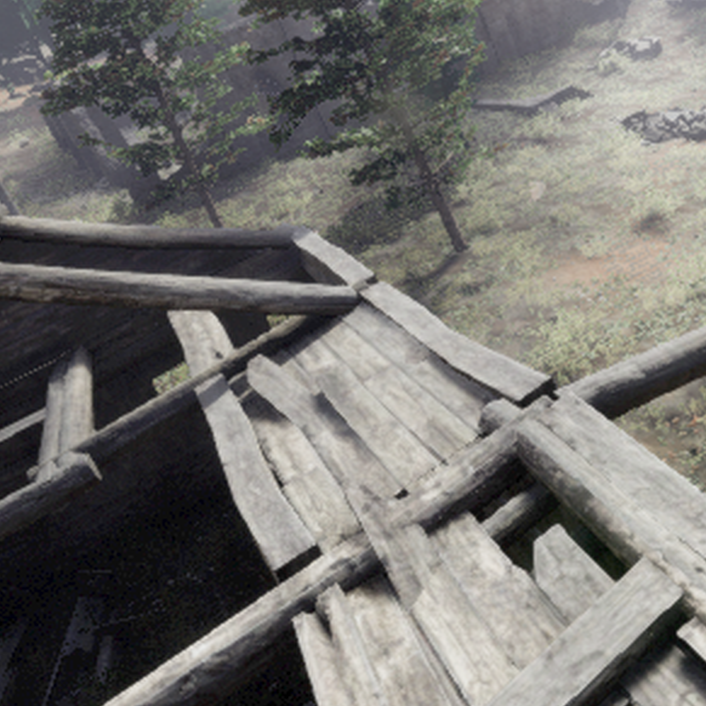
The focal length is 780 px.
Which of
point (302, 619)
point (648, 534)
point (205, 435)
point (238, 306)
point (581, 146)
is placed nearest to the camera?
point (648, 534)

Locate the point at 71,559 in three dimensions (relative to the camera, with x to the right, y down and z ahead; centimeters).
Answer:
(-502, 356, 1607)

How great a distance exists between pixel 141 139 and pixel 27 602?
39.0m

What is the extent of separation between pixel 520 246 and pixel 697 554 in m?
15.4

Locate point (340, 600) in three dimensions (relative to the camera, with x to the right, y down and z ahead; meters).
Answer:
(-0.03, 1.74, 6.18)

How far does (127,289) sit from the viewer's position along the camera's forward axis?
32.5 ft

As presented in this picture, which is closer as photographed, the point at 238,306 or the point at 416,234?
the point at 238,306

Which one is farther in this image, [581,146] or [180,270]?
[581,146]

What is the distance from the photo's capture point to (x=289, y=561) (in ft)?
22.4

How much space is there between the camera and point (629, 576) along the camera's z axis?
5115mm

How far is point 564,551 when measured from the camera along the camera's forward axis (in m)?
5.70

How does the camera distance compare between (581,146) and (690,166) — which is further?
(581,146)

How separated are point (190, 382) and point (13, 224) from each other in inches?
206

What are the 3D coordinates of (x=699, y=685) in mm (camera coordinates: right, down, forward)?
(1956, 1806, 4516)

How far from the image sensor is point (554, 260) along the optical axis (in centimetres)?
1862

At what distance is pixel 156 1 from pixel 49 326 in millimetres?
16203

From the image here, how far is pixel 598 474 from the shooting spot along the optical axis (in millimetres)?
5917

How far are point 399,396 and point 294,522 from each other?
181 cm

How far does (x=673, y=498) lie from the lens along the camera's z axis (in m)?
5.41

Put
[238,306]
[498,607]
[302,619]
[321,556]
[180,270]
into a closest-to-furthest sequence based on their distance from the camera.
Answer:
[498,607], [302,619], [321,556], [238,306], [180,270]

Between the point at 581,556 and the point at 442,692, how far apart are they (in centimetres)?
126

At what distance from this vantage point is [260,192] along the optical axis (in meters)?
32.1

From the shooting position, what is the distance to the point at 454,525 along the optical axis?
651 centimetres
